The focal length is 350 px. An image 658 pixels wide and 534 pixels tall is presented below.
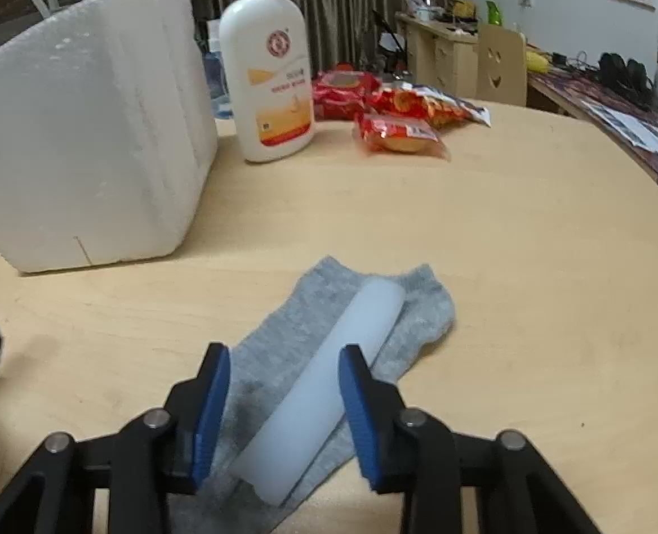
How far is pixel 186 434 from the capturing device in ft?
0.227

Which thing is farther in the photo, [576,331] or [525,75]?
[525,75]

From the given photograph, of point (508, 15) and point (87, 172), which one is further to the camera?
point (508, 15)

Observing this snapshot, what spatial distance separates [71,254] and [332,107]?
283 millimetres

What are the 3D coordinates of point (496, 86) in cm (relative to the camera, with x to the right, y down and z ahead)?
(47.9, -48.8, 77.9)

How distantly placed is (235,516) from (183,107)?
237mm

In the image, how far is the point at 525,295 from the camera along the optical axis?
0.561 feet

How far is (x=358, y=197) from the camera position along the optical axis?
240 mm

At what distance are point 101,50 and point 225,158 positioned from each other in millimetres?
190

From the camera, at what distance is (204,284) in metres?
0.183

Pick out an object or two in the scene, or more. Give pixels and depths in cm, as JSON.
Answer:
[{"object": "sock", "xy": [418, 303], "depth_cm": 15.3}, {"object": "white foam stick", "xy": [328, 376], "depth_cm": 12.8}, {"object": "table", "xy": [537, 275], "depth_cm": 18.1}]

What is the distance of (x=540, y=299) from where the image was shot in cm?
16.8

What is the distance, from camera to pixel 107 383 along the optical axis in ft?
0.445

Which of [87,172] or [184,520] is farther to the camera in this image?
[87,172]

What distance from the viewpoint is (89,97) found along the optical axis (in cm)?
12.0

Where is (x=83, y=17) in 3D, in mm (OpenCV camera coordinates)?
(-104, -113, 93)

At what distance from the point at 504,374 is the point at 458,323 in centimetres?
3.5

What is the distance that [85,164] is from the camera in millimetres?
144
